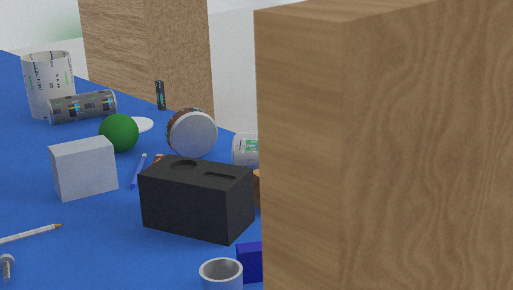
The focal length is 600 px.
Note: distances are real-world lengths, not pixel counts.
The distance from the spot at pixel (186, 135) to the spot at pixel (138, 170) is 9.6 centimeters.
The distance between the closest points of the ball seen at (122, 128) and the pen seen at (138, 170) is 2.6 centimeters.
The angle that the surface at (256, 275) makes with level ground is 90°.
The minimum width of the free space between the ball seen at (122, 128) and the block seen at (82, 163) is 7.7 centimeters.
